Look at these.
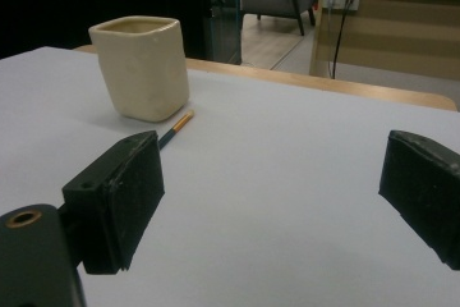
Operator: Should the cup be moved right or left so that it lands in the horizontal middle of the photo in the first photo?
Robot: right
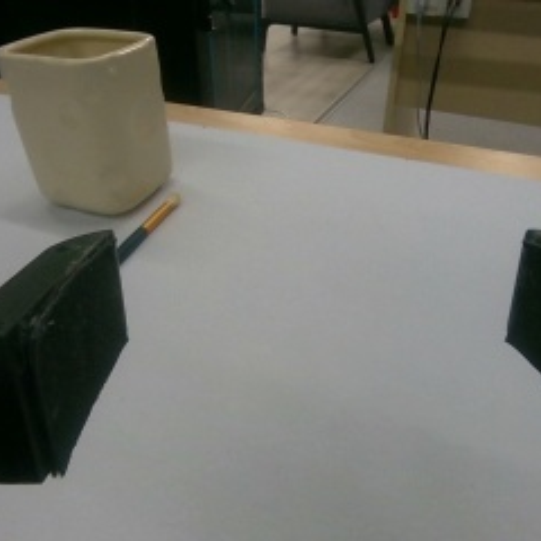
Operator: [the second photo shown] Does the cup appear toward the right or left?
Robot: left
